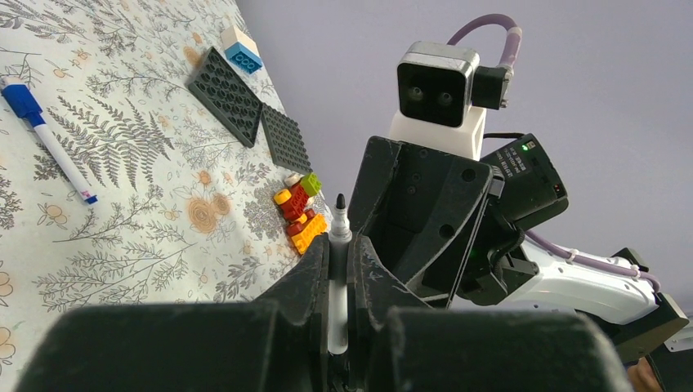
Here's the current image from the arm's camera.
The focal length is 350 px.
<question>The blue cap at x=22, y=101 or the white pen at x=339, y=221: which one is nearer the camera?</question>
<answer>the white pen</answer>
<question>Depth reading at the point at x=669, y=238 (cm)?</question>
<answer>about 64.9 cm</answer>
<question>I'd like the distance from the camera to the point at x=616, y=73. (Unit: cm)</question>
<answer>about 62.6 cm</answer>
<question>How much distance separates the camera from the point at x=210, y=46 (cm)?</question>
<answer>about 58.4 cm</answer>
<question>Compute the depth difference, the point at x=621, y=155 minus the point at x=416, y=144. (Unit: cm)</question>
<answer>about 43.6 cm</answer>
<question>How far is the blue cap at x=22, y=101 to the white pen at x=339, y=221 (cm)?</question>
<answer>about 30.0 cm</answer>
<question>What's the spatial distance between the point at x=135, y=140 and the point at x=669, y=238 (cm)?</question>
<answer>about 88.1 cm</answer>
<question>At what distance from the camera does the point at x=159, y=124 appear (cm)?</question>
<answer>about 40.6 cm</answer>
